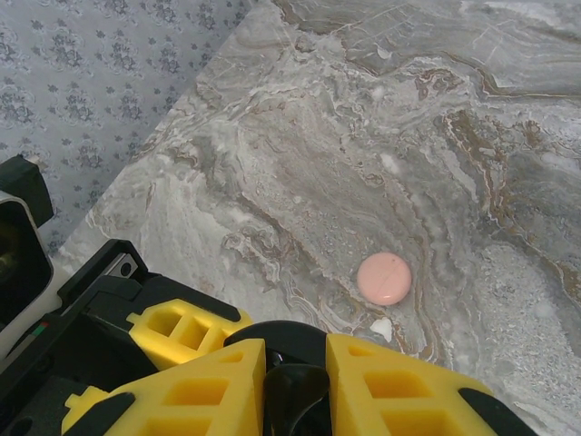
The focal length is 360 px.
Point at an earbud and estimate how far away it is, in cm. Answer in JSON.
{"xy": [297, 393], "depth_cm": 8.3}
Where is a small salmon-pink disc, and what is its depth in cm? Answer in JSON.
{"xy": [383, 279], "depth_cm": 32.1}
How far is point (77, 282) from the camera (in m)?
0.147
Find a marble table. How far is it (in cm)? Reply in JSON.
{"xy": [363, 136], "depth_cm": 43.0}
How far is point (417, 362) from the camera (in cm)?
7.3
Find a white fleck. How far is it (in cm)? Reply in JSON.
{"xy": [381, 328], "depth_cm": 32.3}
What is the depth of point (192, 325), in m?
0.134
